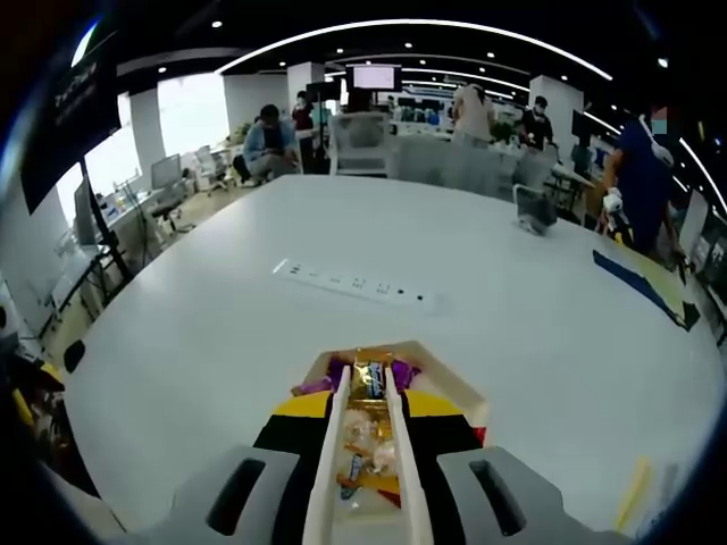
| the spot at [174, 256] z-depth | 504 millimetres. |
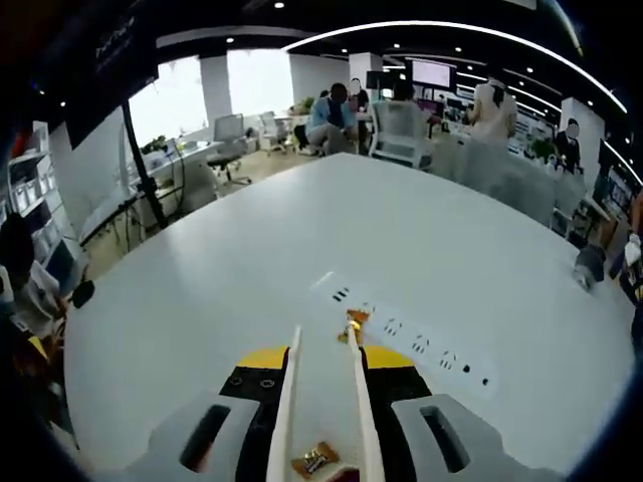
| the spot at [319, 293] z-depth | 293 millimetres. |
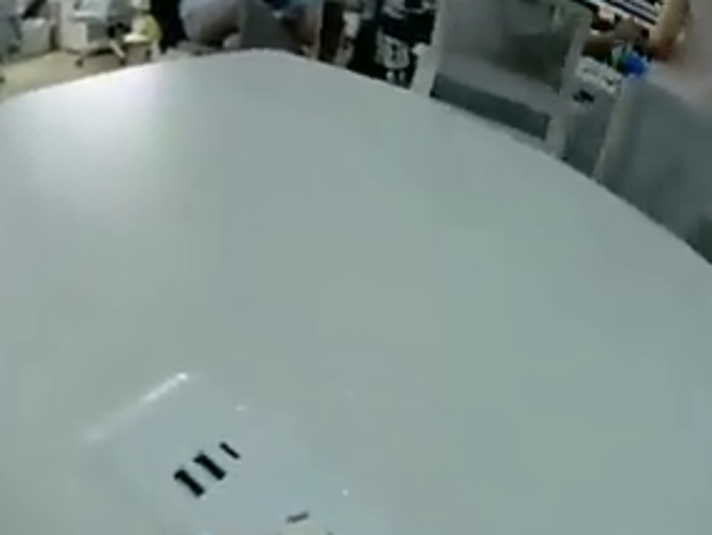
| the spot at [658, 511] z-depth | 210 millimetres. |
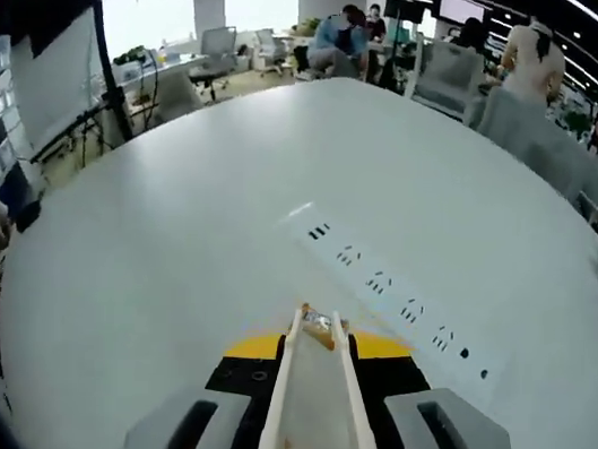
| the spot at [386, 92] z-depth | 656 millimetres. |
